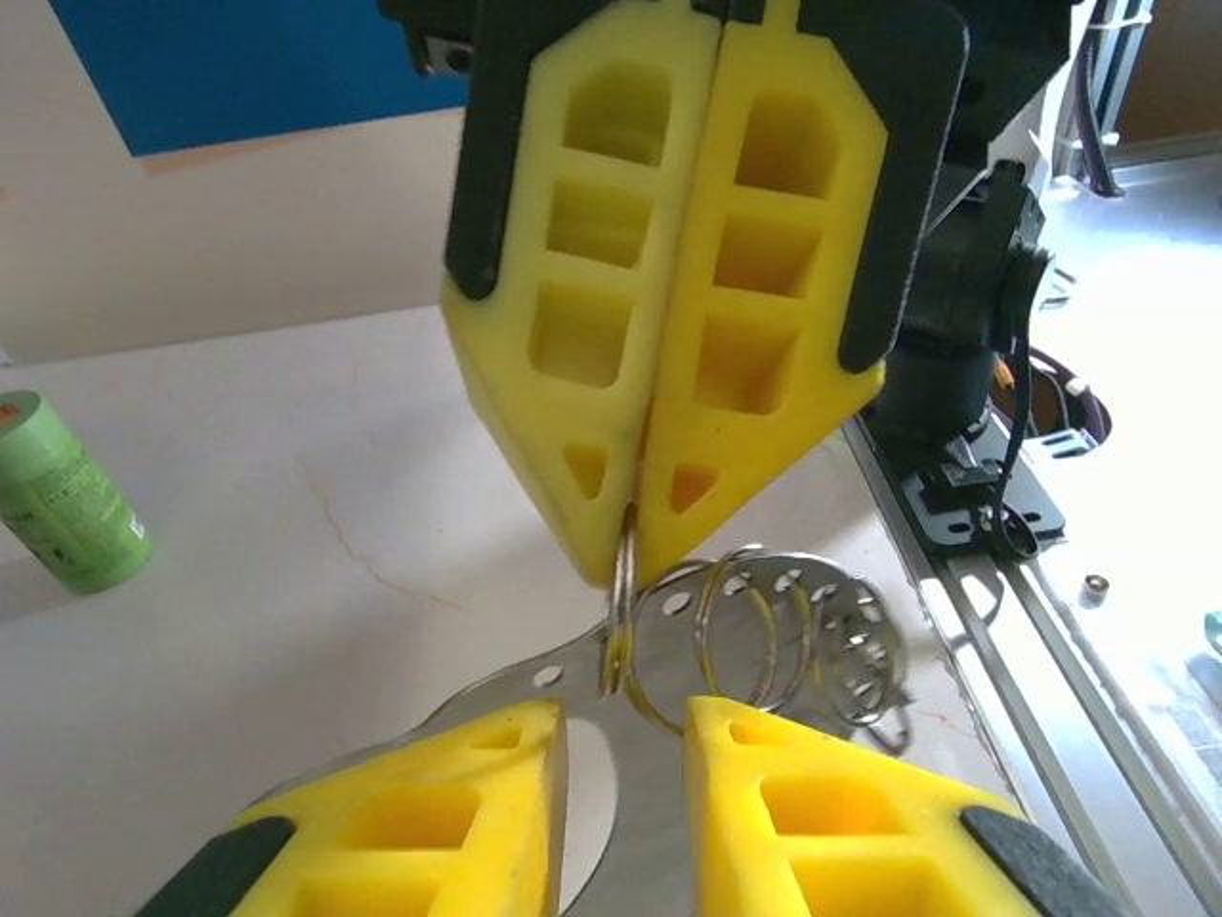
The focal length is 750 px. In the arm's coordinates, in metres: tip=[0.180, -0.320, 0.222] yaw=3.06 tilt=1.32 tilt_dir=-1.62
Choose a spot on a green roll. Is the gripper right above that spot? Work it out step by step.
Green roll: at (62, 505)
Where the gripper would land: below the picture
Offset right in the picture ~ -0.308 m
Offset up in the picture ~ 0.225 m
Picture right, in the arm's axes = (cos(yaw), sin(yaw)) = (cos(3.06), sin(3.06)) = (-0.997, 0.082)
Picture up, in the arm's axes = (-sin(yaw), cos(yaw)) = (-0.082, -0.997)
Move = offset right * picture right + offset up * picture up = -0.308 * (-0.997, 0.082) + 0.225 * (-0.082, -0.997) = (0.289, -0.250) m
Target = tip + move = (0.180, -0.320) + (0.289, -0.250) = (0.469, -0.570) m
Length of the move = sqrt(0.289**2 + (-0.250)**2) = 0.382 m
Lined up (within 0.02 m)? 0.382 >= 0.02, so no
